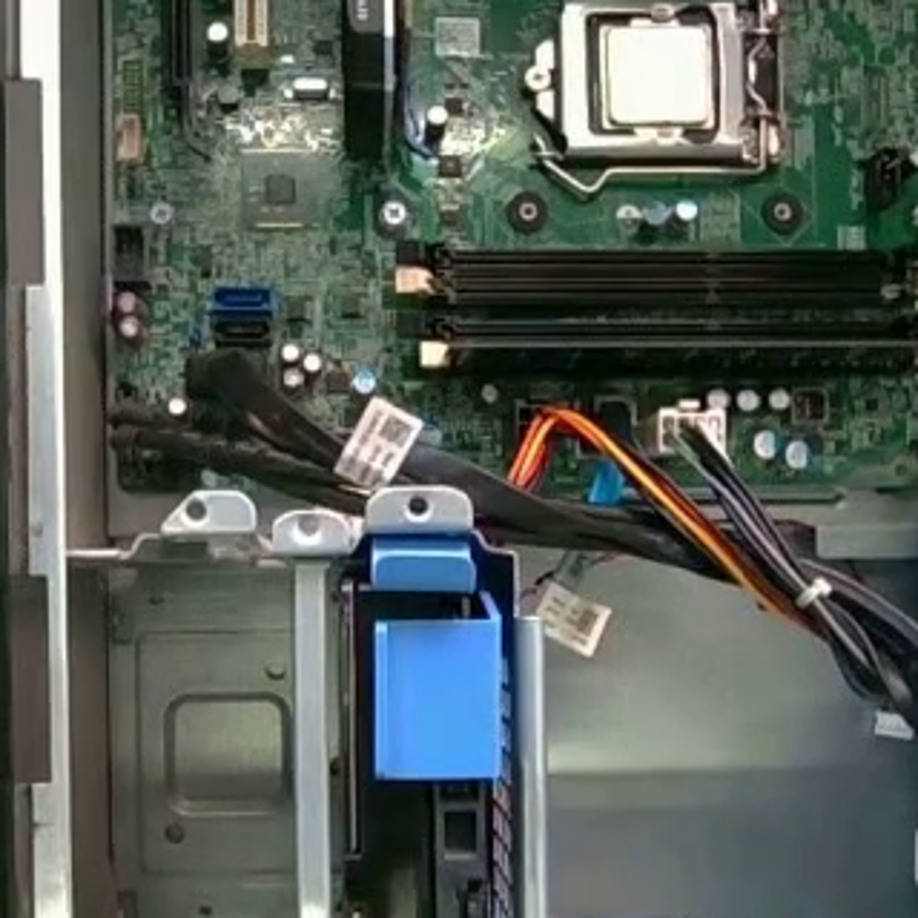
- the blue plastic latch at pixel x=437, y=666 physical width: 2.1 cm.
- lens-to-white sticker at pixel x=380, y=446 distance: 25.5 cm.
